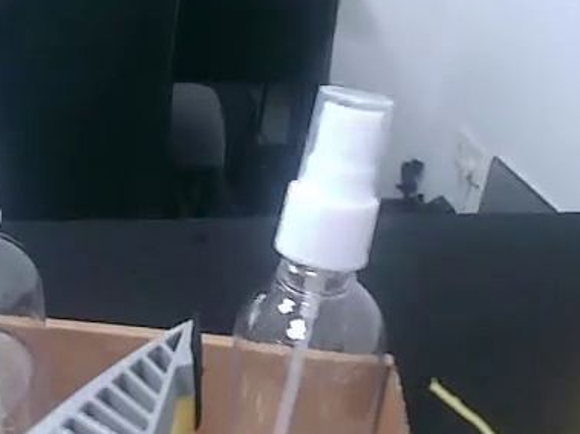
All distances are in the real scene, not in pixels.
distance from the spot at x=32, y=326 to the spot at x=117, y=127 is roughly 0.394 m
The spot at x=559, y=110 and the spot at x=55, y=231 are 1.057 m apart.
Going straight from the spot at x=245, y=130 to the spot at x=542, y=60 covers 0.747 m.
The spot at x=417, y=283 appears at a camera distance of 0.404 m.
